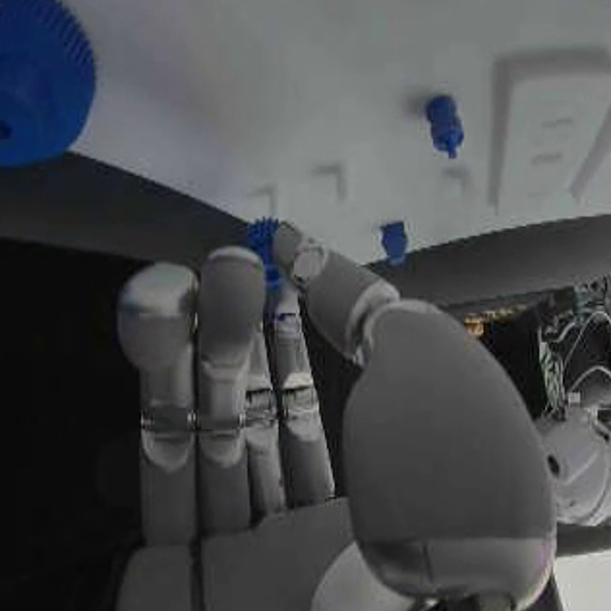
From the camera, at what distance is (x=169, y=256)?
21.8 centimetres

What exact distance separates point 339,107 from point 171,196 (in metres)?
0.109

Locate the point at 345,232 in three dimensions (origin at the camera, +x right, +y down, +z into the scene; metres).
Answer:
(0.032, -0.048, 0.209)

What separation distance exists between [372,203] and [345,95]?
0.083m

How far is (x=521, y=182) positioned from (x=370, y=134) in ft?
0.343

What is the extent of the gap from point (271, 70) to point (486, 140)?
0.105 metres

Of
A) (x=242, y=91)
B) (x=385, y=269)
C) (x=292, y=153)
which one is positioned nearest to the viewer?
(x=242, y=91)

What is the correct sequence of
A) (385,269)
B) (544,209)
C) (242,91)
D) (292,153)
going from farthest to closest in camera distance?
1. (385,269)
2. (544,209)
3. (292,153)
4. (242,91)

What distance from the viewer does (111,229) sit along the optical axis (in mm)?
161

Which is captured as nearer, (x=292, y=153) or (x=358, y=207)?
(x=292, y=153)

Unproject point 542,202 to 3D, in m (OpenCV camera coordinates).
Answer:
(0.173, -0.070, 0.140)

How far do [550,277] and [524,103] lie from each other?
0.465 meters

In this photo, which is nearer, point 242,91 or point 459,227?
point 242,91

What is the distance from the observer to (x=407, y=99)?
0.092 metres

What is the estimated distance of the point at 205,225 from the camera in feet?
0.608

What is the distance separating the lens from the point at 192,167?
0.122 meters

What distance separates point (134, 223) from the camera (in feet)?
0.538

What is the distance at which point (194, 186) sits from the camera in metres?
0.137

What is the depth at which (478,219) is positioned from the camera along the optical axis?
18.2 centimetres

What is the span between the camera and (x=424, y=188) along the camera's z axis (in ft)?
0.498

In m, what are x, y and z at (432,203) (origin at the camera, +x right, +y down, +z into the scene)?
(0.088, -0.060, 0.168)

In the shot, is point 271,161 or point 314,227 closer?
point 271,161

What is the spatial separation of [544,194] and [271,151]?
181 millimetres
